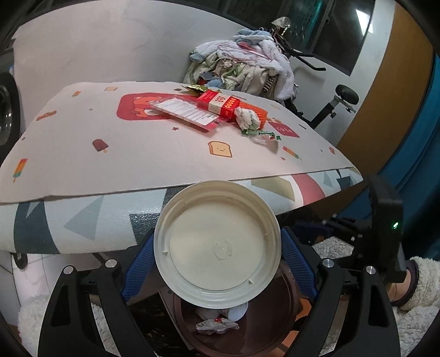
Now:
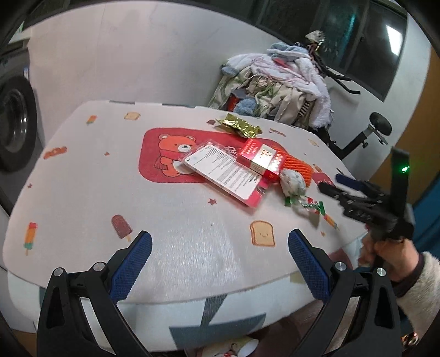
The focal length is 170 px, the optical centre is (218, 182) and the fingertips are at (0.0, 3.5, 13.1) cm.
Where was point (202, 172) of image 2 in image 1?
[167, 110]
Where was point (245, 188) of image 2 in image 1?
[204, 120]
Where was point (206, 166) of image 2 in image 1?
[171, 108]
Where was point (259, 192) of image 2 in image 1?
[217, 123]
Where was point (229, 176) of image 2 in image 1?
[190, 114]
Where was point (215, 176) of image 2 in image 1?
[178, 113]
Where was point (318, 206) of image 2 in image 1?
[272, 133]
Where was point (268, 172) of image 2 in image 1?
[223, 110]
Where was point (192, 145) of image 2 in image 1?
[160, 101]
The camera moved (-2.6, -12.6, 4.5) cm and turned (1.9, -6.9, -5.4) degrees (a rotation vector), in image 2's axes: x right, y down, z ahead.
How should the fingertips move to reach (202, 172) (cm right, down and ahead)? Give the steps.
Match in image 1: (167, 110)
Lens distortion: too large to triangulate
Depth by eye: about 28.5 cm
Right of the camera = (x - centre x) * depth / focal length = (202 - 218) * 28.5 / 170 = -2.7 cm
Down from the camera = (y - centre y) * depth / focal length = (172 - 182) * 28.5 / 170 = -1.7 cm
From the fingertips = (right, down, depth) - fingertips = (-2.7, -1.7, 28.5) - (0.0, 3.5, 13.1) = (-2.7, -5.2, 15.4) cm
Between the fingers? no
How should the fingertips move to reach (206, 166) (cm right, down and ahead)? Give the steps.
Match in image 1: (171, 108)
Lens distortion: too large to triangulate
Depth by eye: about 30.0 cm
Right of the camera = (x - centre x) * depth / focal length = (206 - 218) * 30.0 / 170 = -2.1 cm
Down from the camera = (y - centre y) * depth / focal length = (166 - 182) * 30.0 / 170 = -2.8 cm
From the fingertips = (right, down, depth) - fingertips = (-2.1, -2.8, 30.0) - (0.0, 3.5, 13.1) = (-2.1, -6.3, 16.9) cm
Between the fingers? no
